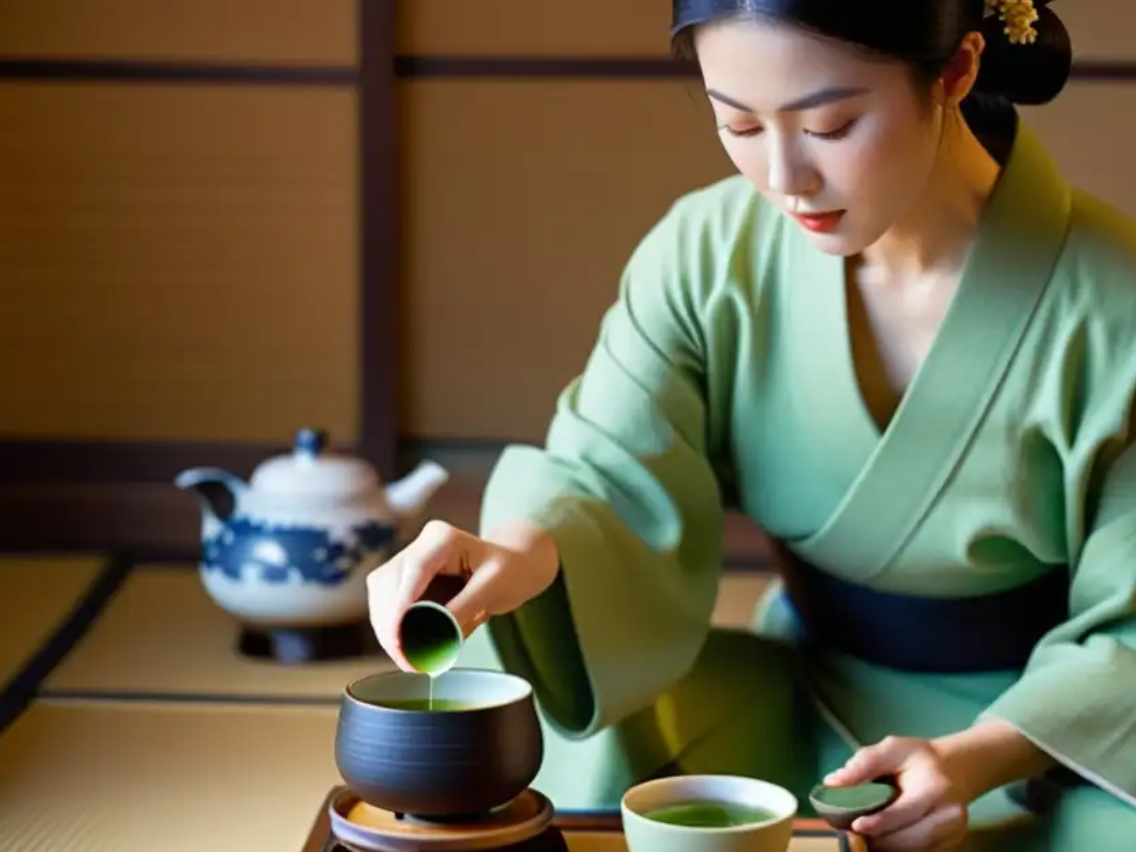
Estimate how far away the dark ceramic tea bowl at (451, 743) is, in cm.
186.8
